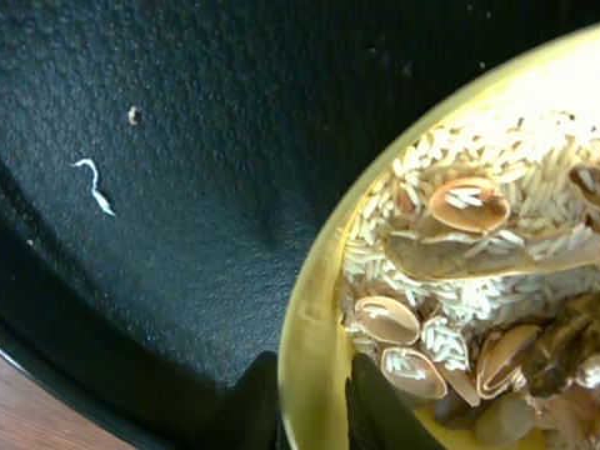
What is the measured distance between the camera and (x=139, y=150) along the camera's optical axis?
0.365 feet

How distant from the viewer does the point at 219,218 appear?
116mm

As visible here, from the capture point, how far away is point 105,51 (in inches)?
4.05

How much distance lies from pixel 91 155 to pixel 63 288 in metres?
0.04

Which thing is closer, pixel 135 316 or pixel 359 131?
pixel 359 131

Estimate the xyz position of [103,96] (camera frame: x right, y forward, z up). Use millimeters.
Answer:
(-51, 107, 33)

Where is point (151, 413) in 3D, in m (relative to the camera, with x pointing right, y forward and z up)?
(-0.047, 0.130, -0.060)

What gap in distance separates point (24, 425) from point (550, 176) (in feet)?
0.64

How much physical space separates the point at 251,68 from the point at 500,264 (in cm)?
7.6

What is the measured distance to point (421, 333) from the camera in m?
0.10

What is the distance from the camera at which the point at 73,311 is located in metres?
0.12

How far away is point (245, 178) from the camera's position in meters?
0.11

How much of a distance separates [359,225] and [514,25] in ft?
0.20

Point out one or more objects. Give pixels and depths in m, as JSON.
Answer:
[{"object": "yellow bowl", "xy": [328, 288], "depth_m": 0.095}, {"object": "round tray", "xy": [96, 198], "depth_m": 0.117}]

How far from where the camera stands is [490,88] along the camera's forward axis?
0.265 feet

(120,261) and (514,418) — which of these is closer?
(514,418)

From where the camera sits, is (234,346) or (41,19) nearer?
(41,19)

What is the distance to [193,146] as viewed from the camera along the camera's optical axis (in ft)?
0.36
